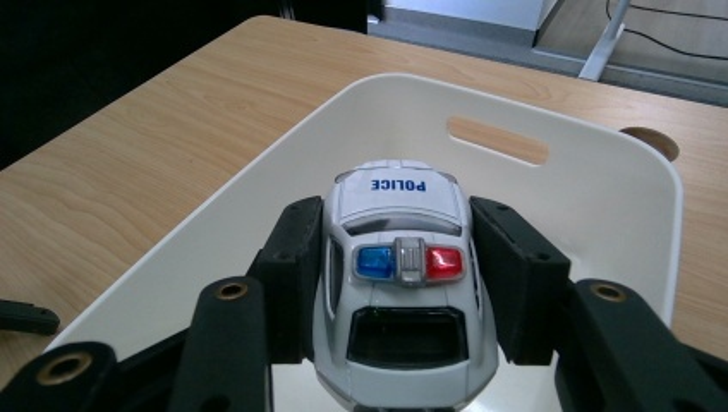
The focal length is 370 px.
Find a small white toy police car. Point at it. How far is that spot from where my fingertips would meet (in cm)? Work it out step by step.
Where the fingertips would meet: at (392, 227), depth ≈ 11.2 cm
Small white toy police car: at (406, 347), depth ≈ 7.5 cm
Forward = object depth - fingertip depth = 7.5 - 11.2 = -3.7 cm
Right of the fingertips ≈ 0.0 cm
Down from the fingertips ≈ 2.2 cm
Distance = sqrt(forward^2 + right^2 + down^2) = sqrt((-3.7)^2 + 0.0^2 + 2.2^2) = 4.3 cm
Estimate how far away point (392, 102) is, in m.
0.27
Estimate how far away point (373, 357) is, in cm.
7.4
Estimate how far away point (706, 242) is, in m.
0.26
